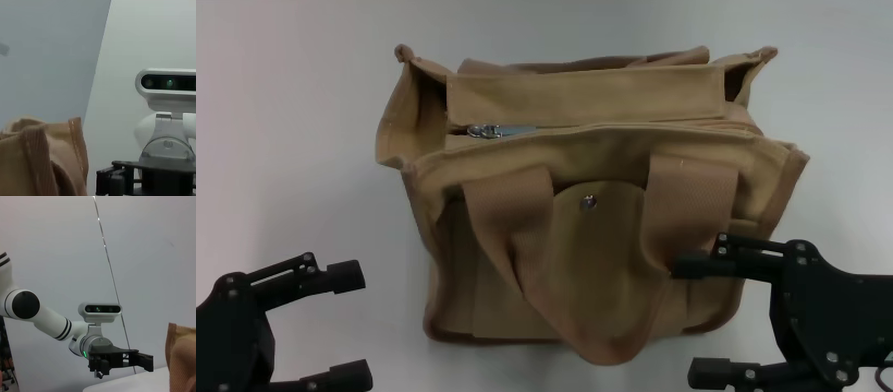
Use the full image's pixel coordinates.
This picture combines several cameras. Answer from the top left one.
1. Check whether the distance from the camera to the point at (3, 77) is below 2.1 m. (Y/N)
Y
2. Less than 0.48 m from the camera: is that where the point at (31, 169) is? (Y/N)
Y
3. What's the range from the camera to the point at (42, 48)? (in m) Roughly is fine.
around 1.05 m
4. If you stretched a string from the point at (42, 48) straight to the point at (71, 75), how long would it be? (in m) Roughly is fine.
around 0.09 m
